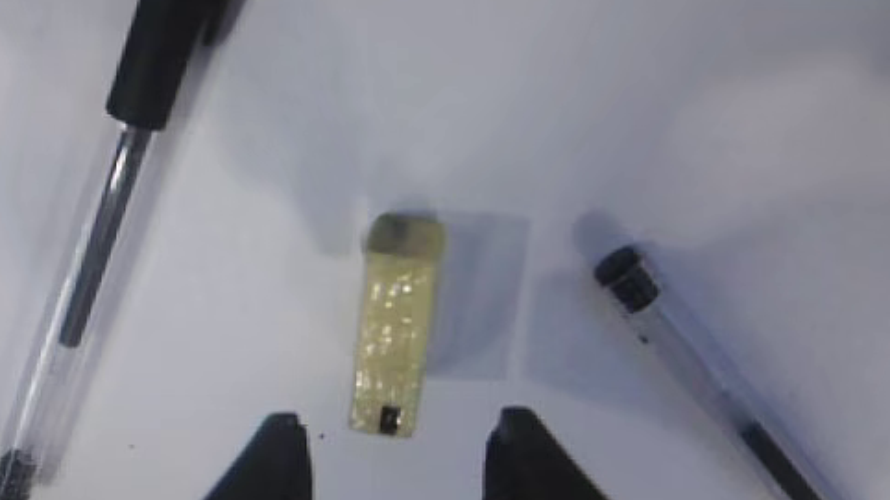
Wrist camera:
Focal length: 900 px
Q: How far is the eraser @ (399, 325) from the end of the gripper fingers (cm)? Use a full sentence.
A: Distance from the claw tips to the eraser @ (399, 325) is estimated at 2.6 centimetres.
